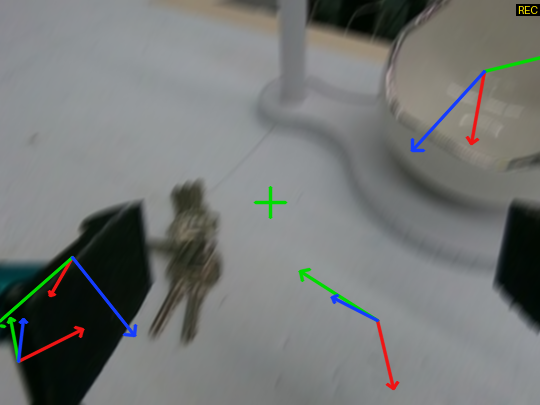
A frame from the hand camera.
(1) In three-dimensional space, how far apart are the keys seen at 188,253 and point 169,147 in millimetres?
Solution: 107 mm
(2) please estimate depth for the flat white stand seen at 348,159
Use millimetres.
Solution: 264 mm
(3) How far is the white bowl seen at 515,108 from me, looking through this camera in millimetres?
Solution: 243 mm
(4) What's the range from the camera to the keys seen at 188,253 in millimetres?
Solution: 221 mm
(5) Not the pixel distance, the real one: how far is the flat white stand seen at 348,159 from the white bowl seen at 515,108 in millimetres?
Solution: 118 mm
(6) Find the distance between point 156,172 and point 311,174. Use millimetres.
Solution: 115 mm
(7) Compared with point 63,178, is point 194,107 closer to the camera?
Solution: no
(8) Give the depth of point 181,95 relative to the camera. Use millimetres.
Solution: 338 mm
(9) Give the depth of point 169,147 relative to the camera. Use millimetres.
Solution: 292 mm
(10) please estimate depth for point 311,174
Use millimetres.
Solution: 267 mm
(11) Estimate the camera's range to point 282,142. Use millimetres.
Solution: 290 mm
